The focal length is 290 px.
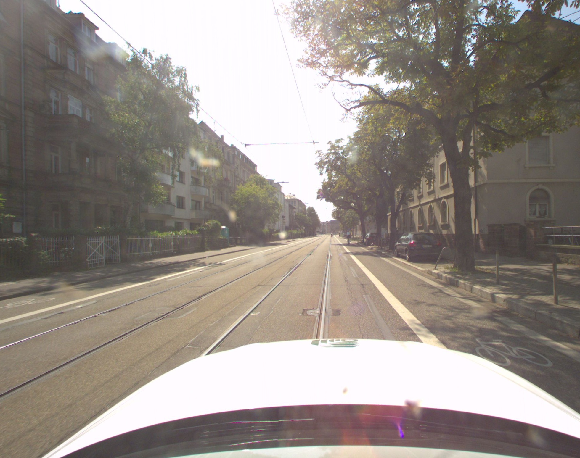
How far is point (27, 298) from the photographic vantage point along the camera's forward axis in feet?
28.8

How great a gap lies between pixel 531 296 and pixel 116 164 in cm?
2415

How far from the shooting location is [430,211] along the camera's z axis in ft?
79.7

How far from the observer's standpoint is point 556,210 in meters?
14.1

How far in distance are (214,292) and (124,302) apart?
1.96 metres

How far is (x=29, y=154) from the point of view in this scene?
18.6 m

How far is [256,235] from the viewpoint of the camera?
146ft

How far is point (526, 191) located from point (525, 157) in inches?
74.3

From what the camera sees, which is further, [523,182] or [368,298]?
[523,182]

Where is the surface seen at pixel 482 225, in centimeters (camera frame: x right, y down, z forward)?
(1123, -21, 1528)

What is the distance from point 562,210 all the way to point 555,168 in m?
2.36

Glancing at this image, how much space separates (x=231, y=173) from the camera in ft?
170

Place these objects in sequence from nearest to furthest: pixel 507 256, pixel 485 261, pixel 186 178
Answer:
pixel 485 261
pixel 507 256
pixel 186 178

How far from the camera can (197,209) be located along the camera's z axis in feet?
129

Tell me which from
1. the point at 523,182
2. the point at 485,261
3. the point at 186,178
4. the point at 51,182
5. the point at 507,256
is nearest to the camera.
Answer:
the point at 485,261

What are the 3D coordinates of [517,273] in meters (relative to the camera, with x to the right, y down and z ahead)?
(7.02, 1.36, 7.93)

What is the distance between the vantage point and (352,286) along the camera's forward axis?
7.87 meters

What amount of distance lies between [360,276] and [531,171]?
12862 millimetres

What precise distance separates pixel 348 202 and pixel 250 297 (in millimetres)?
37091

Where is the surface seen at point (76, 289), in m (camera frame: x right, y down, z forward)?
(-6.36, 1.82, 9.78)

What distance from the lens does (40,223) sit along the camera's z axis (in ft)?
63.1

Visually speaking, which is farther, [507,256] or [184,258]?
[184,258]
